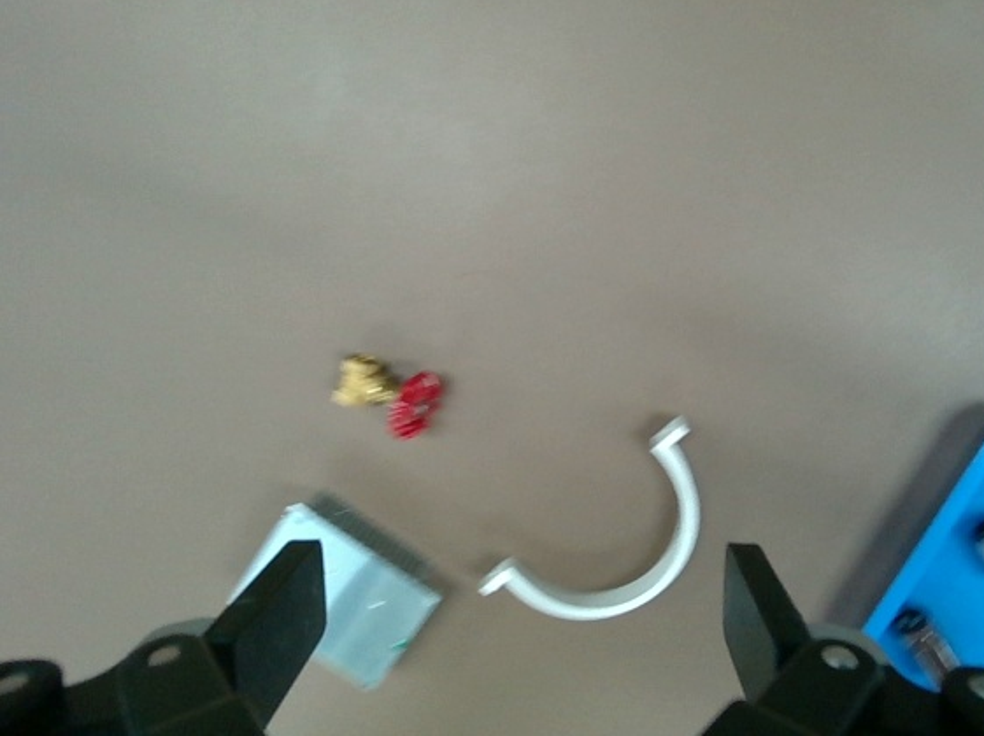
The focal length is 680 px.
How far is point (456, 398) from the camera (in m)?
0.52
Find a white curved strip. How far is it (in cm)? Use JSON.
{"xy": [563, 603], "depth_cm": 52.1}
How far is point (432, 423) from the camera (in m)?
0.53
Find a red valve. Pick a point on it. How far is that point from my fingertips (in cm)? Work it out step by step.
Where the fingertips would meet: pixel (524, 579), depth ≈ 16.4 cm
Red valve: pixel (411, 412), depth ≈ 48.1 cm
Forward = object depth - fingertip depth = 48.1 - 16.4 = 31.7 cm
Right of the fingertips ≈ -10.0 cm
Down from the fingertips ≈ 0.1 cm
Total distance = sqrt(forward^2 + right^2 + down^2) = sqrt(31.7^2 + (-10.0)^2 + 0.1^2) = 33.2 cm
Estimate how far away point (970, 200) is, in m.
0.48
